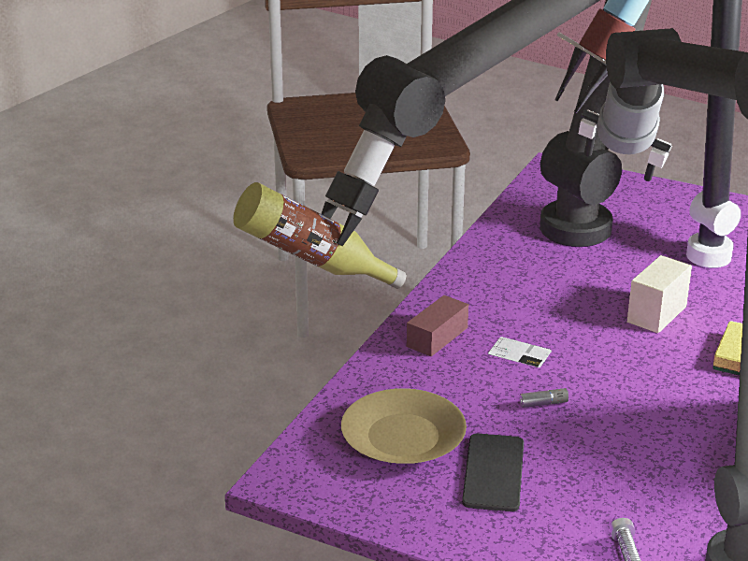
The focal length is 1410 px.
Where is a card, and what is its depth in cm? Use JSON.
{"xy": [520, 352], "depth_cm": 220.1}
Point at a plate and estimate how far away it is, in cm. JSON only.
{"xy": [403, 425], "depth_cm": 203.1}
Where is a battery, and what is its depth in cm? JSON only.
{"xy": [543, 397], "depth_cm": 206.9}
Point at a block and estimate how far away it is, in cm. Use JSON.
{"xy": [658, 294], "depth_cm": 221.5}
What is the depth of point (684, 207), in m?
2.619
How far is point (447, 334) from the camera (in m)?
2.212
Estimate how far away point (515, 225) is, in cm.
255.6
